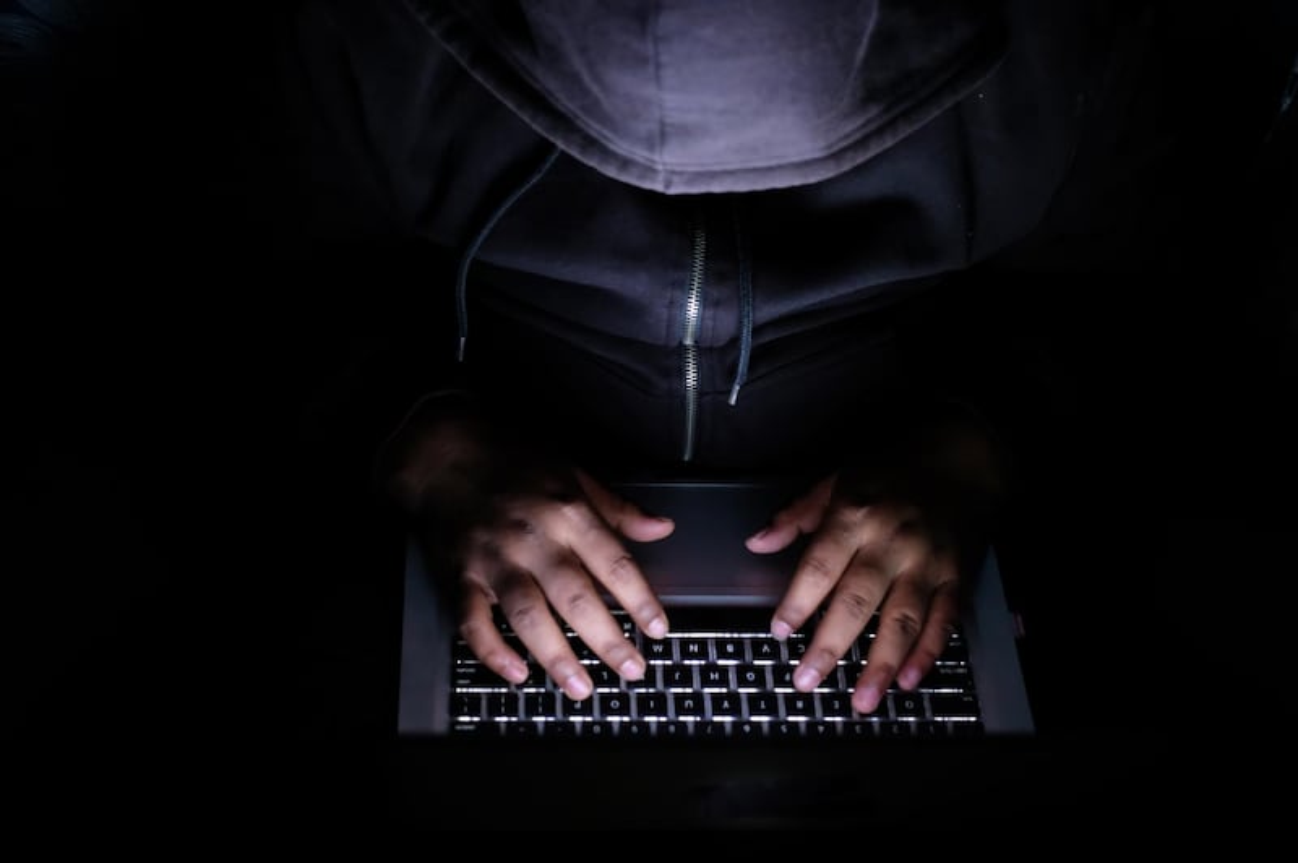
What's the camera's distance to the zipper? A rough figure will do.
Approx. 67 cm
What's the depth of the laptop keyboard in this frame? A rough figure will do.
Approx. 61 cm
How far back from the lens is the surface at <1042, 466>? A rough figure will do.
Approx. 71 cm
is the drawstring at <479, 245> closer than 48 cm to the camera
Nope
Please estimate how far the laptop keyboard at <714, 691> lies from the laptop at <709, 651>. A rough figure will do.
Approx. 2 cm
Could you estimate how far the laptop is from the camera? A rough figure will do.
Approx. 63 cm
